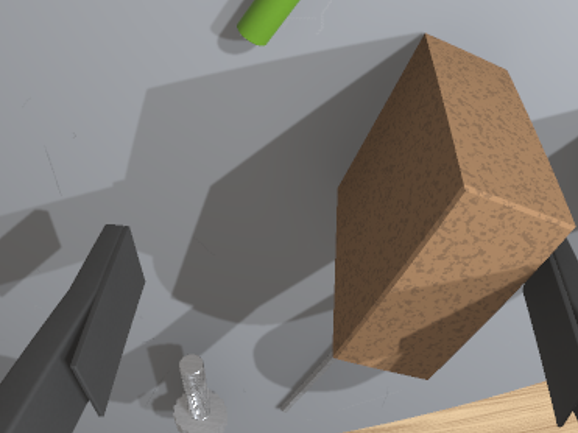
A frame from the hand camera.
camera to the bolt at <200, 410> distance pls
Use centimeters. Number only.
28.6
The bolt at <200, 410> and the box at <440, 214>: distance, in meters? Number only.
0.212
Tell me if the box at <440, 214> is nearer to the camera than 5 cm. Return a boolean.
false
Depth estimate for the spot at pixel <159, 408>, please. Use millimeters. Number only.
331
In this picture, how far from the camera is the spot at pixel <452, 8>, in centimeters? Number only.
15.5
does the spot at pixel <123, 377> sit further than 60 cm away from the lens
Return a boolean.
false
